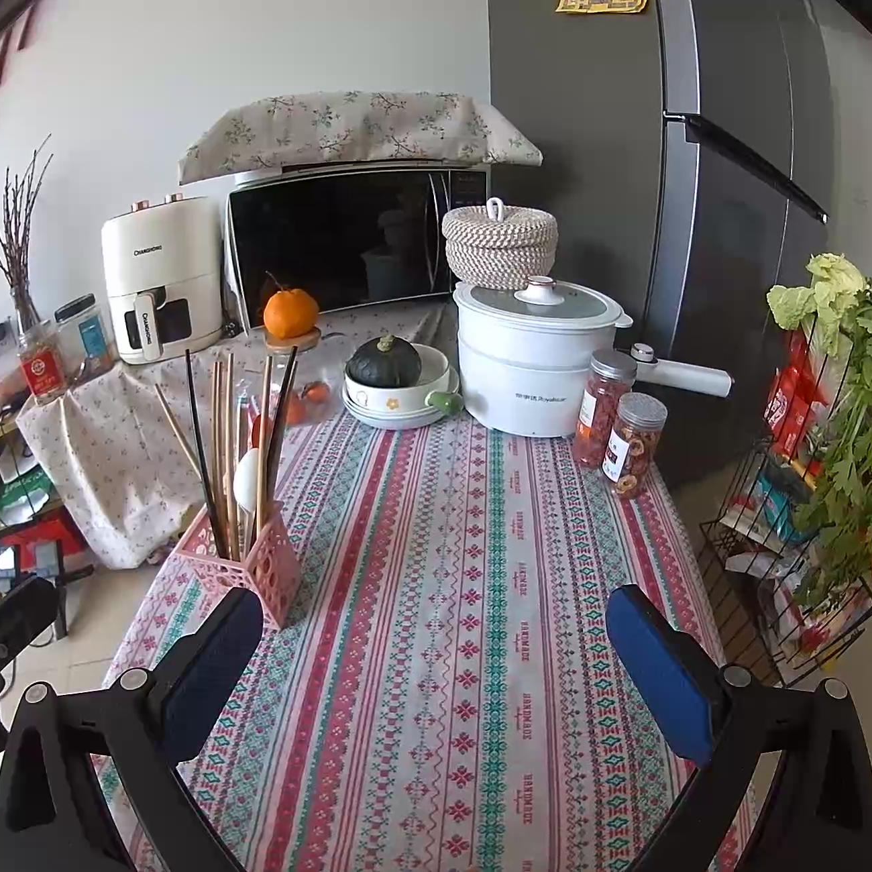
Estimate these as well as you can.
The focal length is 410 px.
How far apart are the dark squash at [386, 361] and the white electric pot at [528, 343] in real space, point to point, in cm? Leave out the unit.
19.3
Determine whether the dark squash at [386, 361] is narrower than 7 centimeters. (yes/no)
no
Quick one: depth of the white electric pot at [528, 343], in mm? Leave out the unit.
459
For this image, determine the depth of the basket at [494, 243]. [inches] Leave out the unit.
18.4
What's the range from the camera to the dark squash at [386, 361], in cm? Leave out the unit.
54.1
